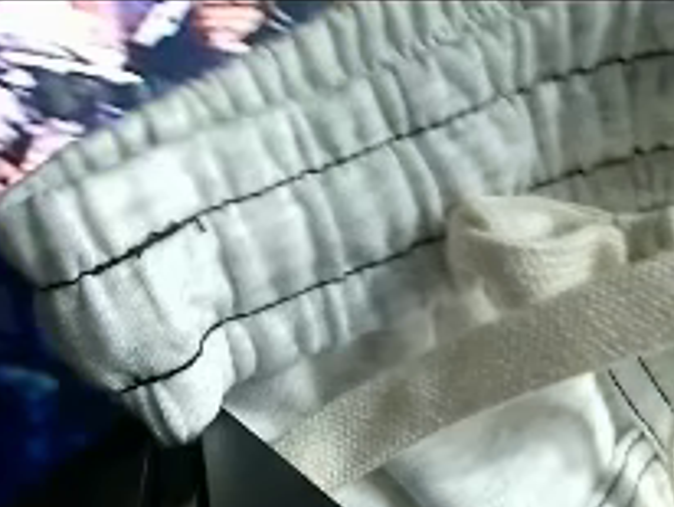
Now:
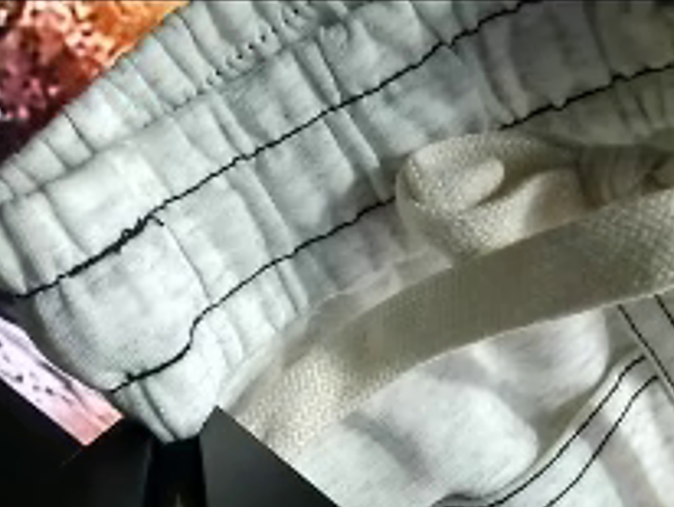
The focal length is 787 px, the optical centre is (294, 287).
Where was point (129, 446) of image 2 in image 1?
on the gripper
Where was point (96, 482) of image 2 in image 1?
on the gripper
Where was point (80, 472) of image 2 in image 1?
on the gripper
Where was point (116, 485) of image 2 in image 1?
on the gripper
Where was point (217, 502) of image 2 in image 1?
on the gripper
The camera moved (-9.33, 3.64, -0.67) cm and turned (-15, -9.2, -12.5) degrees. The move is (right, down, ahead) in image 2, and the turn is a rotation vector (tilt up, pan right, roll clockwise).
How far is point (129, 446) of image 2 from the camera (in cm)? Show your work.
Match in image 1: it moves with the camera, so can't triangulate
Depth by eye ≈ 13.0 cm
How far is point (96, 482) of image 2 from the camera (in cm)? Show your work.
Match in image 1: it moves with the camera, so can't triangulate
Depth by eye ≈ 11.8 cm
